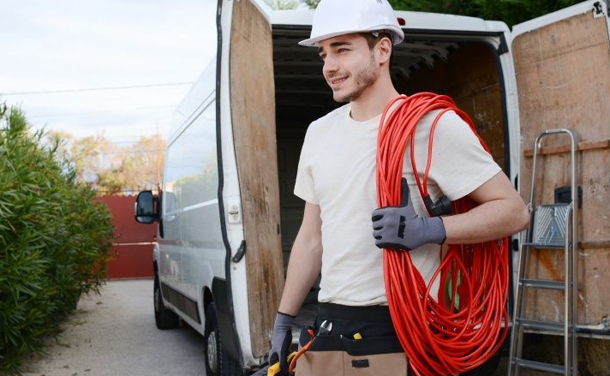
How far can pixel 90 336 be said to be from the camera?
815 centimetres

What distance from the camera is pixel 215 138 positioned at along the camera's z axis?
4.44 meters

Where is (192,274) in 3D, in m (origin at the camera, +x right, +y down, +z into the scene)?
(-0.90, 0.69, 5.50)

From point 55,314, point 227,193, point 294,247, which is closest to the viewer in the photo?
point 294,247

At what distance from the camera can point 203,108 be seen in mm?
5042

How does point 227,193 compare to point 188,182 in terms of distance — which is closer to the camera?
point 227,193

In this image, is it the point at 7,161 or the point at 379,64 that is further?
the point at 7,161

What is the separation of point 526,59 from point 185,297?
3.42 m

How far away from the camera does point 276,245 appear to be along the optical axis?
4236mm

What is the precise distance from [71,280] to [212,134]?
4113mm

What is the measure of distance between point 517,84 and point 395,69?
186cm

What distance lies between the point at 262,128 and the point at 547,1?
239cm

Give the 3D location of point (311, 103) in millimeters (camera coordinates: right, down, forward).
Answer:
(71, -933, 7646)

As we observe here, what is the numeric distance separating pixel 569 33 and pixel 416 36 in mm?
943

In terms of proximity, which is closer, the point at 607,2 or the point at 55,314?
the point at 607,2

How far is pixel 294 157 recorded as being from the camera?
26.1 ft

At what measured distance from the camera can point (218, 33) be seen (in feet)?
12.4

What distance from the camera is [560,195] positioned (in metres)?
4.38

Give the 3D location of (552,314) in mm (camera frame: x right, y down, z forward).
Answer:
(1597, 819, 4453)

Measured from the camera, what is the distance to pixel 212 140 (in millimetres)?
4595

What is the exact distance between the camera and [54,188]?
6.18 meters

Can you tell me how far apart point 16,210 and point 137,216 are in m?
2.18

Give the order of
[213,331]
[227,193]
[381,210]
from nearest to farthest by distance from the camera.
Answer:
[381,210], [227,193], [213,331]
